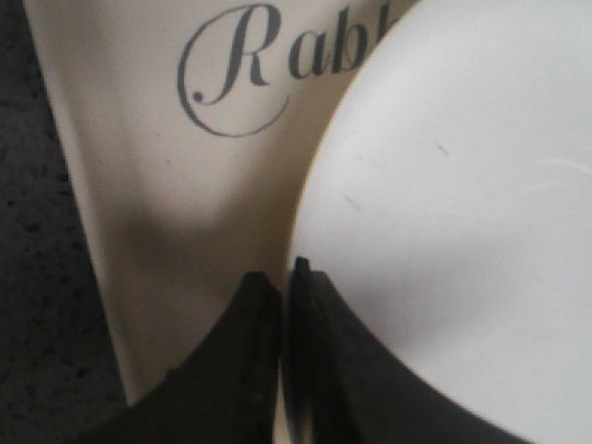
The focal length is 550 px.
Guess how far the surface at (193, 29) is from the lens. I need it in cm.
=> 13.1 cm or so.
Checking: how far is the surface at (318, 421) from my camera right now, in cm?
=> 9.1 cm, roughly.
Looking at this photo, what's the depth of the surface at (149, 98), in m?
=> Maybe 0.127 m.
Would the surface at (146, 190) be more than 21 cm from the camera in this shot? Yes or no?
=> no
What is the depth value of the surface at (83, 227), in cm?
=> The surface at (83, 227) sits about 12.3 cm away.
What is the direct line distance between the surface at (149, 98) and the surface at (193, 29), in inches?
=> Around 0.8 in, point to point.
